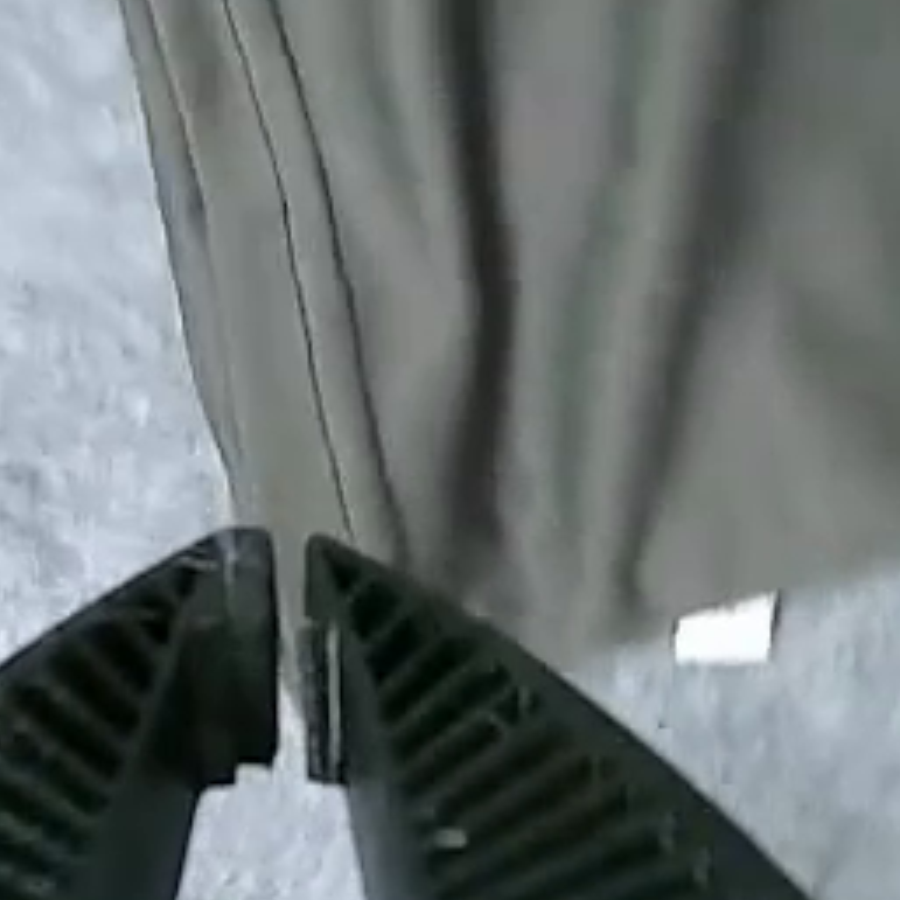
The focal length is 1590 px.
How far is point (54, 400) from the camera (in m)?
0.24
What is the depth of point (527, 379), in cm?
23.7
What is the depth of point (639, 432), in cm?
23.7
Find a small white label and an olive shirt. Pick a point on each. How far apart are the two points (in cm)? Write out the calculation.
Small white label: pixel (726, 625), depth ≈ 24.0 cm
Olive shirt: pixel (835, 22), depth ≈ 22.7 cm
Gap across the image ≈ 8.9 cm
Depth gap = 24.0 − 22.7 = 1.3 cm
Total distance = √(gap across the image² + depth gap²) = √(8.9² + 1.3²) = 9.0 cm
